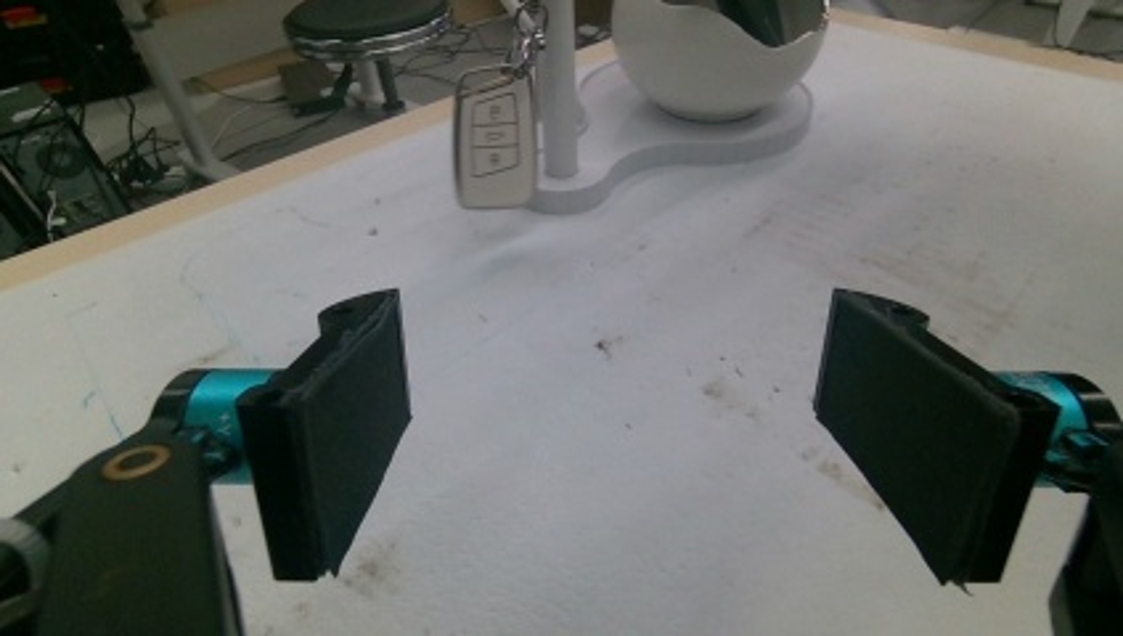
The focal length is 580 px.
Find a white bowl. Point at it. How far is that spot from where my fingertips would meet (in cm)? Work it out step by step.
Where the fingertips would meet: pixel (610, 356), depth: about 11.4 cm
White bowl: pixel (695, 62), depth: about 33.7 cm
Ahead = object depth - fingertip depth = 33.7 - 11.4 = 22.3 cm
Right of the fingertips: about 6.9 cm
Down from the fingertips: about -15.8 cm
Total distance = sqrt(ahead^2 + right^2 + down^2) = sqrt(22.3^2 + 6.9^2 + (-15.8)^2) = 28.2 cm
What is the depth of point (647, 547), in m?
0.19
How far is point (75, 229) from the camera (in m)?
1.30
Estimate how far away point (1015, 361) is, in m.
0.24
